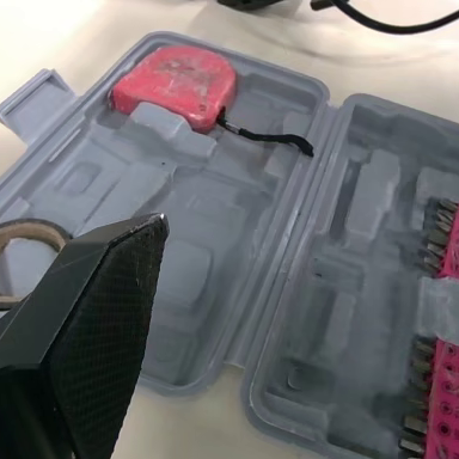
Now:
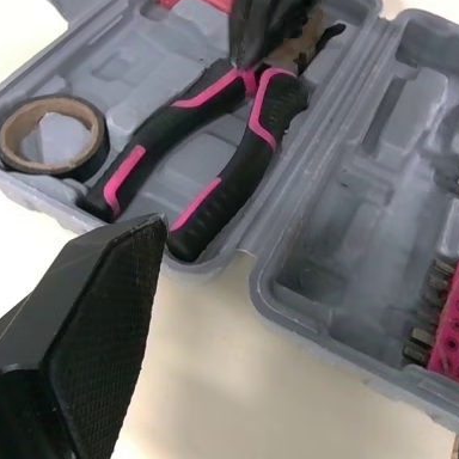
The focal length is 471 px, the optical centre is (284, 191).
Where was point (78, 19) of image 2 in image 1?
[37, 138]
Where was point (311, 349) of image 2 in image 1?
[310, 457]
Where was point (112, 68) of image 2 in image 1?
[75, 184]
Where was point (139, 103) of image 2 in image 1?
[107, 218]
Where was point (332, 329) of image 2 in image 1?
[329, 433]
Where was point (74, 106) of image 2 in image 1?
[39, 229]
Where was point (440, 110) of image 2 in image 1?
[396, 189]
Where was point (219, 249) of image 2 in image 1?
[205, 366]
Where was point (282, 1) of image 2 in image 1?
moved
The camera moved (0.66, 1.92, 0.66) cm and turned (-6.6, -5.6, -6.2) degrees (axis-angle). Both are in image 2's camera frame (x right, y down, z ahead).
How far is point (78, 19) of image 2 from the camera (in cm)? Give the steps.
In image 1: (37, 138)
Lens distortion: small
With the camera's turn undone = (37, 138) rotated by (6.6, 5.6, 6.2) degrees = (98, 62)
Parallax in y = 62 - 19 = 43 px
Pixels from centre = 62 - 191 = -129 px
Depth = (focal length * move down - pixels from centre * move ahead) / parallax = (471 * 1.92 - (-129) * 0.66) / 43 = (904.32 - (-85.14)) / 43 = 989.46 / 43 = 23.0 cm
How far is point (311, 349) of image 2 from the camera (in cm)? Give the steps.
In image 1: (310, 457)
Lens distortion: small
With the camera's turn undone = (310, 457) rotated by (6.6, 5.6, 6.2) degrees = (329, 395)
Parallax in y = 395 - 349 = 46 px
Pixels from centre = 395 - 191 = 204 px
Depth = (focal length * move down - pixels from centre * move ahead) / parallax = (471 * 1.92 - 204 * 0.66) / 46 = (904.32 - 134.64) / 46 = 769.68 / 46 = 16.7 cm
